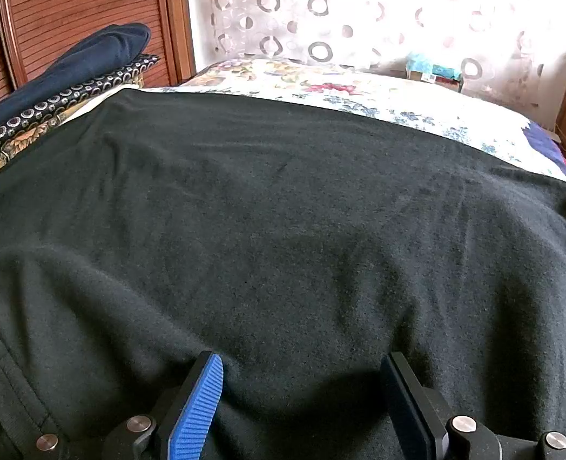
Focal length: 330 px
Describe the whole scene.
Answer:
A large black cloth is spread over most of the surface in front of the camera, with the tips of a gripper showing at the bottom. Behind it are a floral fabric, a small teal and white item, and a pale curtain. Folded fabrics are stacked on the left near some reddish-brown wood.
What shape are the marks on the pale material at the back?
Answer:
They are round, and many of them look like rings.
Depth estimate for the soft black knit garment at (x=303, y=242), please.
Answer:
about 15.5cm
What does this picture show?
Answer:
It shows a black cloth laid over a surface in front of a gripper, with other fabrics and a pale curtain behind it.
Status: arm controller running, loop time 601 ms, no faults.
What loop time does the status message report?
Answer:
The reported loop time is 601 ms.
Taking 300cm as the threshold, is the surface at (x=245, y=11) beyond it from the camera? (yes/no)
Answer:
no
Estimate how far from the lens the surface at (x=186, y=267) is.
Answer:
about 15.1cm
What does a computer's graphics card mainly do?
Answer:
It mainly produces the images that are shown on the screen.
